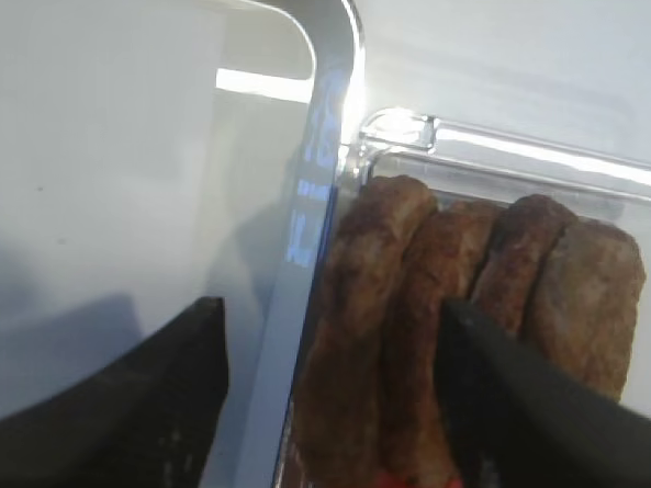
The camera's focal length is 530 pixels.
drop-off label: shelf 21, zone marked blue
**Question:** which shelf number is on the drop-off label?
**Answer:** shelf 21

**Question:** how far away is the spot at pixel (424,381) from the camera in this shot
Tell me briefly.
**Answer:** The depth is 14.0 centimetres.

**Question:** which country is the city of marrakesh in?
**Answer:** marrakesh is in morocco.

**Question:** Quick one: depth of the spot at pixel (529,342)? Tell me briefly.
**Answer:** It's roughly 14.7 centimetres from the lens.

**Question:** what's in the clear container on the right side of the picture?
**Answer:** it's a row of long brown pieces that look like sausages or patties.

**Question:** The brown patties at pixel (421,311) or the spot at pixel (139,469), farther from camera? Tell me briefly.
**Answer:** I'd go with the brown patties at pixel (421,311).

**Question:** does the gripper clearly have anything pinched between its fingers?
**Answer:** no, the dark fingers are spread apart and nothing is clearly pinched between them.

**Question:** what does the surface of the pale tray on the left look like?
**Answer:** it looks smooth and shiny, with bright reflections along its rim.

